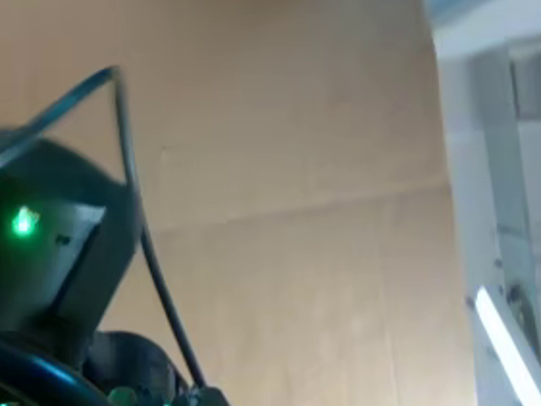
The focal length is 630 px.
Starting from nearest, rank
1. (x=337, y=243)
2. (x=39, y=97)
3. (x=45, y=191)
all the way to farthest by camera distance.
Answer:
(x=45, y=191), (x=39, y=97), (x=337, y=243)

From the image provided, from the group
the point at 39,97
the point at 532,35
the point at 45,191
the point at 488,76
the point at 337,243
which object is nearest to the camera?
the point at 45,191

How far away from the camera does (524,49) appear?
3.321 meters

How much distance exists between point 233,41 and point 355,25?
0.575 feet

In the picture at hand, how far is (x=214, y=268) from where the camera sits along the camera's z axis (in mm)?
935

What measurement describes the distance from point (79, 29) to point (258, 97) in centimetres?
28.0

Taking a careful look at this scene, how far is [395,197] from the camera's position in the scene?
0.961 metres

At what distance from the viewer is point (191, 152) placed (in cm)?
91.7

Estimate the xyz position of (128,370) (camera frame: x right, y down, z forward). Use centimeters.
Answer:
(-6.5, 7.6, 27.7)

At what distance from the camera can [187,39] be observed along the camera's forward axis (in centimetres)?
90.3

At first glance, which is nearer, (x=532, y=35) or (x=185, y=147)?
(x=185, y=147)

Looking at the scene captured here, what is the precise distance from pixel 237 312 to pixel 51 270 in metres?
0.740

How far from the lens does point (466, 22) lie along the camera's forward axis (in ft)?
7.405

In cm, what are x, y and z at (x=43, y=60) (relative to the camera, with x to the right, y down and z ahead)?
(-33.4, -21.0, 88.0)

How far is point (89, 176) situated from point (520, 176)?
317.8 centimetres

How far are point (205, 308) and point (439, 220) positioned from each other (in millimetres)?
371

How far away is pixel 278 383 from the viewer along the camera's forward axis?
0.958 meters

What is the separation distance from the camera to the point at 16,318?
0.720ft

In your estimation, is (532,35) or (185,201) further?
(532,35)

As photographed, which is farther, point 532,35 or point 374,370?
point 532,35

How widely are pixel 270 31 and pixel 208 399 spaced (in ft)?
2.870

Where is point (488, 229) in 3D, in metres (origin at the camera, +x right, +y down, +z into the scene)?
(1.143, 0.144, 3.578)

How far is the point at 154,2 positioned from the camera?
0.894 metres
